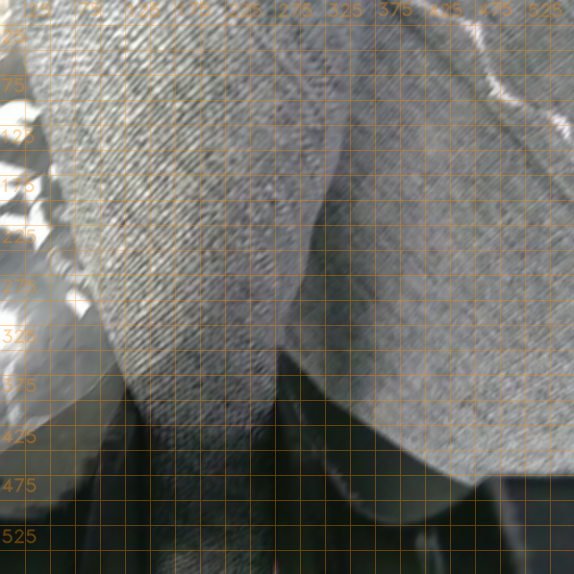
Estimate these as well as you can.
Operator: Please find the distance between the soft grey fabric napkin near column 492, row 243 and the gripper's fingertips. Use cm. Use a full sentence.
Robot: The Euclidean distance from the gripper fingertips to the soft grey fabric napkin near column 492, row 243 is 6.3 centimeters.
